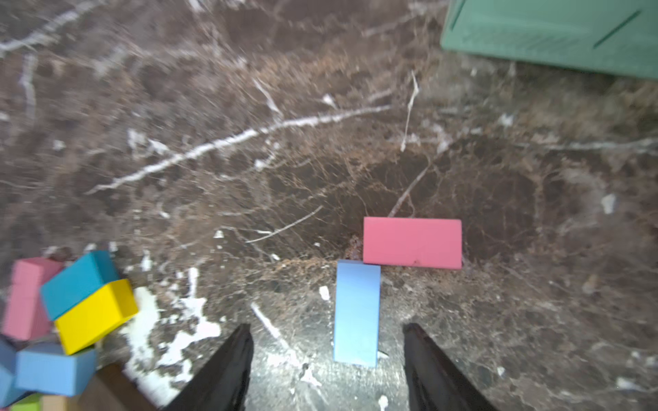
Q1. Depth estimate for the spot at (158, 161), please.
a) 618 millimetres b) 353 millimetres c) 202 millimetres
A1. c)

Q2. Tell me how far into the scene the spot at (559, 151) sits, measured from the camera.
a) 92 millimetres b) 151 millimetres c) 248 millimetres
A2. b)

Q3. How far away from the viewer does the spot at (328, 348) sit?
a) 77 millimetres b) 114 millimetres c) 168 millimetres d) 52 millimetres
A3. c)

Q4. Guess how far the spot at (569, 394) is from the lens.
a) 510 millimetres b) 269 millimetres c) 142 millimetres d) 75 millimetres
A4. c)

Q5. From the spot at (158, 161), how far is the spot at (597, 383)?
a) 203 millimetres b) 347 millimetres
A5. b)

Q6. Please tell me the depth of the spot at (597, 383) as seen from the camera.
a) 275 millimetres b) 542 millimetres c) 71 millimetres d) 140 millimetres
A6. d)

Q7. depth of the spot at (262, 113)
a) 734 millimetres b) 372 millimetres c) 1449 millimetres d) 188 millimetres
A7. d)

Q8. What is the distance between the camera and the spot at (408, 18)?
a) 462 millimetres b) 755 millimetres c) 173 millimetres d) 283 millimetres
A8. c)

